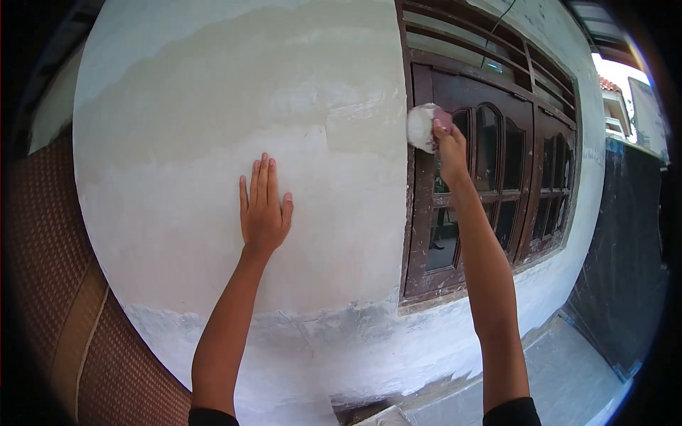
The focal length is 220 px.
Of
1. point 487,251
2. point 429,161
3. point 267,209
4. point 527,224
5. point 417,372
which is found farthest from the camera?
point 417,372

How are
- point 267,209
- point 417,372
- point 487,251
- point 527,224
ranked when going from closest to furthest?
point 487,251 → point 267,209 → point 527,224 → point 417,372

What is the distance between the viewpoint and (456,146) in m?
0.336

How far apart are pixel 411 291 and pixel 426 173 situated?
32.8 centimetres

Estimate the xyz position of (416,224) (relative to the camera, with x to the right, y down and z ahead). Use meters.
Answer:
(0.183, 0.014, 0.503)

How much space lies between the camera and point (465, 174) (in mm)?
330

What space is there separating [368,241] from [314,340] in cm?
32.9

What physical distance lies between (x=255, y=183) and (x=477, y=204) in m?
0.384

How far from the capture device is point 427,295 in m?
0.592

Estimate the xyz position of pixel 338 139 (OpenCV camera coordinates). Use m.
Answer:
(-0.004, -0.142, 0.376)

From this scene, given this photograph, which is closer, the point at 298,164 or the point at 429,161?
the point at 298,164

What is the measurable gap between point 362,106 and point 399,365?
837 mm

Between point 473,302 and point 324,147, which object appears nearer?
point 473,302

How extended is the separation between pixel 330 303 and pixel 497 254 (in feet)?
1.249

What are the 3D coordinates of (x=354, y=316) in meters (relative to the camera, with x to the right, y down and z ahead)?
(0.036, 0.253, 0.522)

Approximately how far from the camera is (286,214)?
0.383m

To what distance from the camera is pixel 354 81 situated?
0.341m

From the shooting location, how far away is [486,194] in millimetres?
523

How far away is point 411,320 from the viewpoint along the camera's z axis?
0.568 m

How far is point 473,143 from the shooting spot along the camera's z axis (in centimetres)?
46.1

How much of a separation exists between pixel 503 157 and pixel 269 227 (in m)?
0.644

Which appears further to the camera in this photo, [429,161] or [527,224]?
[527,224]

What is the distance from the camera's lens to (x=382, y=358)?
0.623 metres
